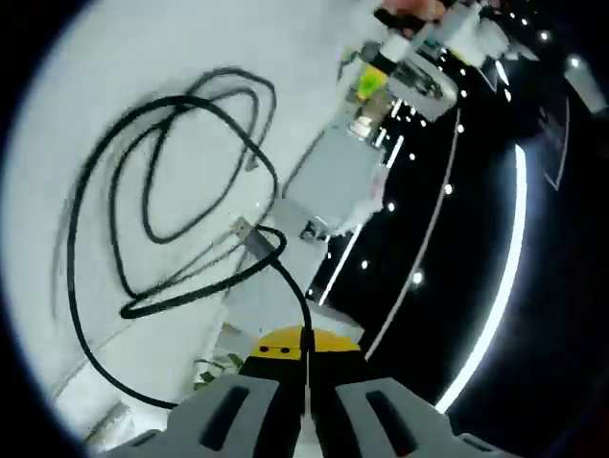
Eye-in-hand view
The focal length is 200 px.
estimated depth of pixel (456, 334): 1.64 metres.
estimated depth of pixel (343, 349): 0.08 metres.
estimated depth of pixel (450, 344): 1.58 metres.
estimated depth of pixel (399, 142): 2.51 metres.
